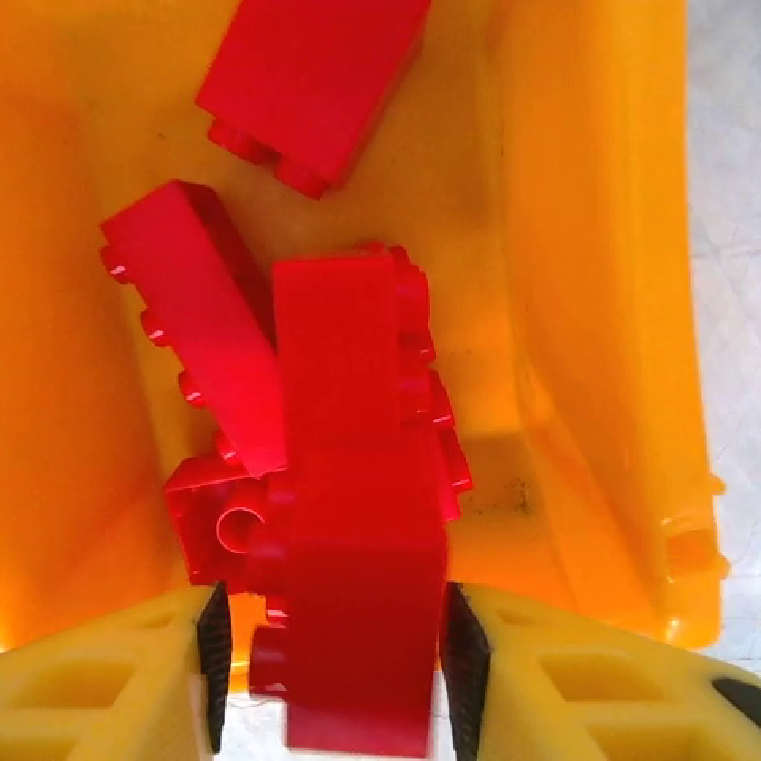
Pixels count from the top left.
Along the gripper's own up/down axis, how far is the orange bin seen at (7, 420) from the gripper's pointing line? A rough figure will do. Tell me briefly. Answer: Should be 2 cm up.
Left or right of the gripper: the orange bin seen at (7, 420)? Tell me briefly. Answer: My answer: left.
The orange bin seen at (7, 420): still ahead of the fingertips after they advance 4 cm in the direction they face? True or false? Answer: False.
